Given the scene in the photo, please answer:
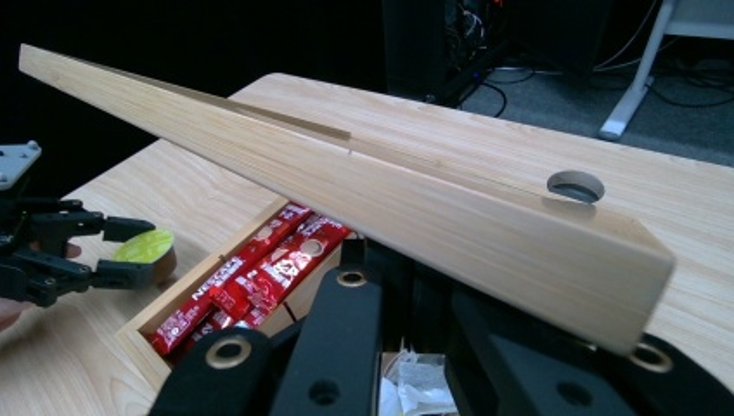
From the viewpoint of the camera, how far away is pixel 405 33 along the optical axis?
151.5cm

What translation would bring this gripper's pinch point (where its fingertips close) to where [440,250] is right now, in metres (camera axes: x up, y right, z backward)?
(-0.001, 0.003, 0.050)

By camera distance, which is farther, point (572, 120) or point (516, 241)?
point (572, 120)

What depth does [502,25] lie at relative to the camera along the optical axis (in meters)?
1.78

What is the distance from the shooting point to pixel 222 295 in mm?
239

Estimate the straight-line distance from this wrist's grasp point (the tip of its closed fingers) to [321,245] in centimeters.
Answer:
15.0

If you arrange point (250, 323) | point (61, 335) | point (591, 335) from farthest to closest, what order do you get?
point (61, 335) > point (250, 323) > point (591, 335)

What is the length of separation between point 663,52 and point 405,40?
1190 mm

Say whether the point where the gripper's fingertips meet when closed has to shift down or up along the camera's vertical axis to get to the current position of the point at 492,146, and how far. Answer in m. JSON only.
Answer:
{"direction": "up", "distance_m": 0.076}

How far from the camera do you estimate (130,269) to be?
293 millimetres

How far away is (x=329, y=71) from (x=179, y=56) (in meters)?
0.51

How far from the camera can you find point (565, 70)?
5.111ft

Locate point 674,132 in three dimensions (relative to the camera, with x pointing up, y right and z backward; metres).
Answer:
(0.270, 1.109, -1.345)

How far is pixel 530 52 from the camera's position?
1.73m

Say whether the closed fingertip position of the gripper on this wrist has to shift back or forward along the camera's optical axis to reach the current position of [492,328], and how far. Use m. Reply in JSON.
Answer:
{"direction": "back", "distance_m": 0.051}

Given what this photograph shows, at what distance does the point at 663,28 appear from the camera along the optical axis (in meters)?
1.36

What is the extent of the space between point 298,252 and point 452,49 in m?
1.64

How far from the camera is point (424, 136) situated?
0.46m

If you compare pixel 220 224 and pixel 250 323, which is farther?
pixel 220 224

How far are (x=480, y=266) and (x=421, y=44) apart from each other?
1.62m

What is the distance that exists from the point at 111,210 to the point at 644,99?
183.5 cm

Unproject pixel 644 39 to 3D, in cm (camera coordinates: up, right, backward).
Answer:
(72.6, 119.8, -160.7)

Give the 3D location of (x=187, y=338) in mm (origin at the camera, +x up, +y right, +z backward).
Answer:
(-87, -119, -249)

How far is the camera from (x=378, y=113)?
51.6 centimetres

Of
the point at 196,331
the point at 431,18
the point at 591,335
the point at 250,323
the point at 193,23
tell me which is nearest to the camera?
the point at 591,335

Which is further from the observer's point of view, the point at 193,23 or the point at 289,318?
the point at 193,23

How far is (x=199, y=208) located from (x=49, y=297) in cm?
18.4
